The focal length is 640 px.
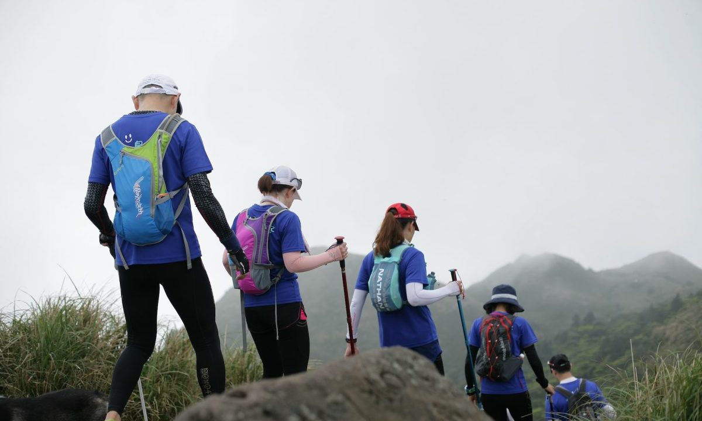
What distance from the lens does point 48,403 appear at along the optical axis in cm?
528

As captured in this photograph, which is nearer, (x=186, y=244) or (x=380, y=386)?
(x=380, y=386)

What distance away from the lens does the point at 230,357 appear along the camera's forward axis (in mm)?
9086

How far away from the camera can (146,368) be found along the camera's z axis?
7.30 metres

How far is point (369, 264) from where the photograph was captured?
240 inches

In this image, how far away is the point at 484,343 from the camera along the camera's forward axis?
6.61 meters

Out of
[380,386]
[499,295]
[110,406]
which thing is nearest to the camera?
[380,386]

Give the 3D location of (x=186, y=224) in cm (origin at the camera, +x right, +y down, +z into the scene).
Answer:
(-107, 9, 413)

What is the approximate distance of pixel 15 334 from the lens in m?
6.91

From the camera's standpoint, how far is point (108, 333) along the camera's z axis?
290 inches

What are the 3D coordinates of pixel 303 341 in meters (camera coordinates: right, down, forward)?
(-0.38, 1.05, 5.12)

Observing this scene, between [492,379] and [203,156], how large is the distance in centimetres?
396

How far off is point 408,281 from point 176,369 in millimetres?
3584

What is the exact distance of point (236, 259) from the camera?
425 cm

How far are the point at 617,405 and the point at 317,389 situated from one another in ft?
11.5

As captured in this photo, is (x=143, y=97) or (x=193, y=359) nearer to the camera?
(x=143, y=97)

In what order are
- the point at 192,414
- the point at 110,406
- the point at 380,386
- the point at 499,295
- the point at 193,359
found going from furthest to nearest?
the point at 193,359
the point at 499,295
the point at 110,406
the point at 380,386
the point at 192,414

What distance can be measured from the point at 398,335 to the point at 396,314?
187 mm

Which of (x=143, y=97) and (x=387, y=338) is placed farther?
(x=387, y=338)

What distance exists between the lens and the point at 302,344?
511 cm

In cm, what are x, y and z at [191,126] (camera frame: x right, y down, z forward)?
(-105, -56, 418)

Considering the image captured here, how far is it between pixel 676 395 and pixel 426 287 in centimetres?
217

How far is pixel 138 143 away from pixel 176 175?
0.31 m
